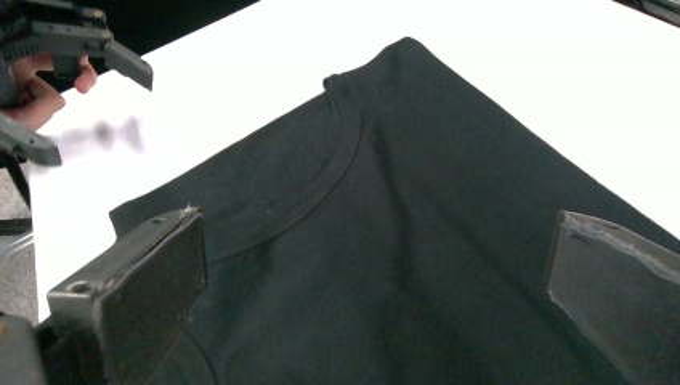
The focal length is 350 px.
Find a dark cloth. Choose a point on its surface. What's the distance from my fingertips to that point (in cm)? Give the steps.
Where the fingertips would meet: at (367, 212), depth ≈ 11.2 cm
Dark cloth: at (384, 202), depth ≈ 25.5 cm
Forward = object depth − fingertip depth = 25.5 − 11.2 = 14.3 cm
Right of the fingertips ≈ 2.4 cm
Down from the fingertips ≈ 0.1 cm
Straight-line distance = √(forward² + right² + down²) = √(14.3² + 2.4² + 0.1²) = 14.5 cm
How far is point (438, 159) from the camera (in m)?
0.267
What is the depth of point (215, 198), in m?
0.285
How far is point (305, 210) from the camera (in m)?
0.262
